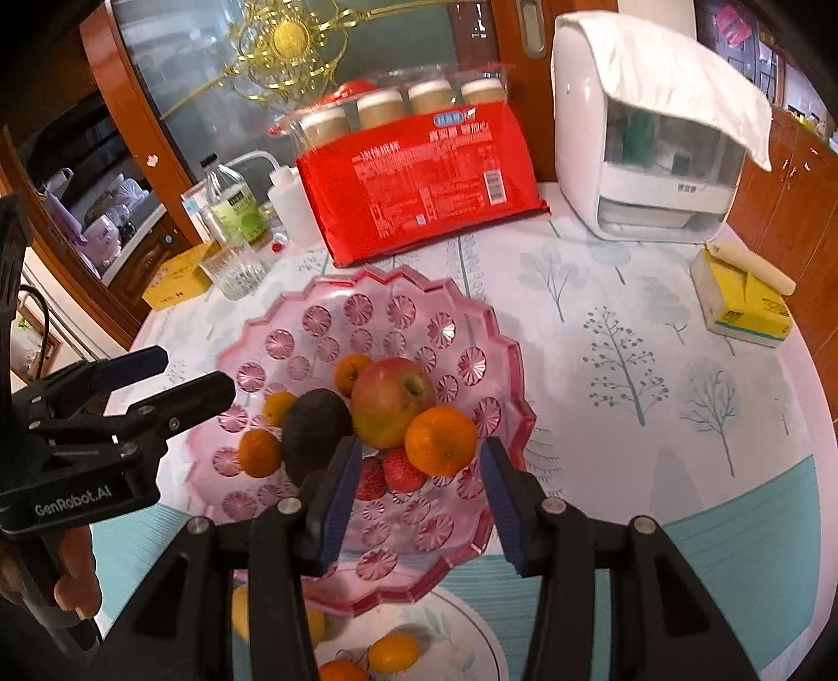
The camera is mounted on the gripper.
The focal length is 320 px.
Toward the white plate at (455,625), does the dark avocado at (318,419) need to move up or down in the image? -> down
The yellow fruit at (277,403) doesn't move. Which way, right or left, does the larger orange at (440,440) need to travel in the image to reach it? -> left
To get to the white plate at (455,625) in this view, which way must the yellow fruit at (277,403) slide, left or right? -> right
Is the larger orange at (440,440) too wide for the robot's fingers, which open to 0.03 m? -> yes
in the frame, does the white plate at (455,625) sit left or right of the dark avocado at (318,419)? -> right
